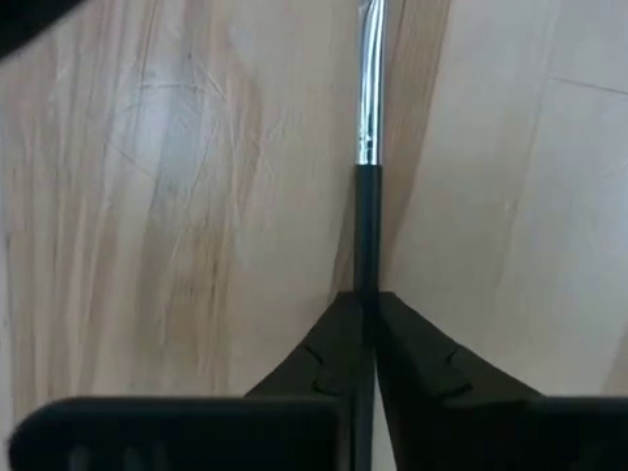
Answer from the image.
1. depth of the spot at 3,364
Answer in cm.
Approximately 11.4 cm.
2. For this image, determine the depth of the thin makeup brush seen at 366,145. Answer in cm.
About 10.1 cm.
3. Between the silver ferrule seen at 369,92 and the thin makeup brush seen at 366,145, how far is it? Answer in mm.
roughly 12 mm
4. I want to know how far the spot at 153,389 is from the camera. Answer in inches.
That's 4.5 in.
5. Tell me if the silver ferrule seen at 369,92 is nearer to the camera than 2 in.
No.
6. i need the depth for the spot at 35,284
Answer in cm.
Maybe 11.0 cm.
